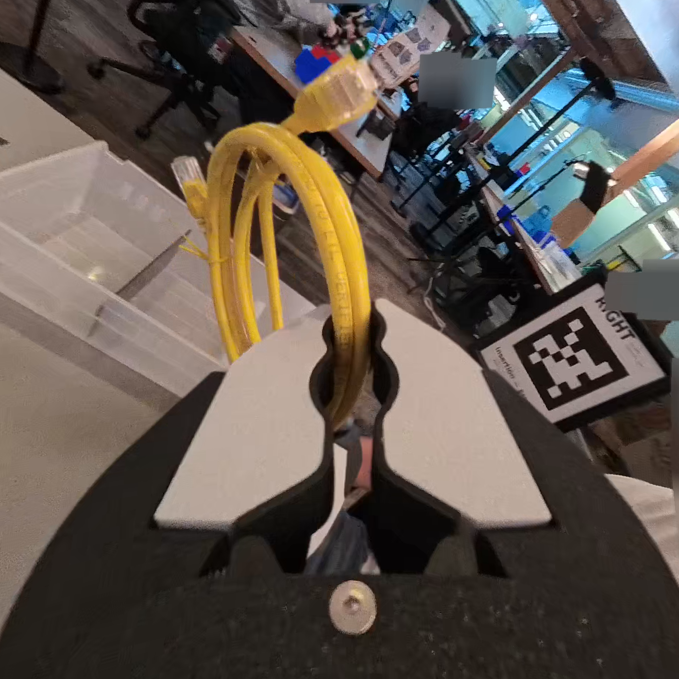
Which is nearer in depth, the surface at (561, 201) or the surface at (275, 208)?

The surface at (275, 208).

distance from camera to the surface at (164, 524)?

About 64 mm.

Guess how far the surface at (312, 552) is from the lens.

About 561 mm.

So how far away from us is the surface at (19, 483) in this picture?

About 353 mm.

If you measured from the camera, would the surface at (477, 532) or the surface at (145, 59) be closer?

The surface at (477, 532).

